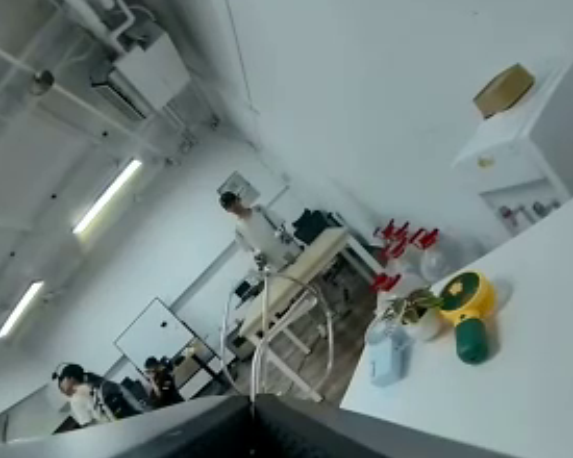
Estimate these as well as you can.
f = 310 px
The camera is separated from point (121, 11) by six feet.
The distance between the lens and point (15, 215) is eleven feet.
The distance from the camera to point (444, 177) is five feet.
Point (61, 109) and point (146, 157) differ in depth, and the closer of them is point (61, 109).
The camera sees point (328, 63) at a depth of five feet.
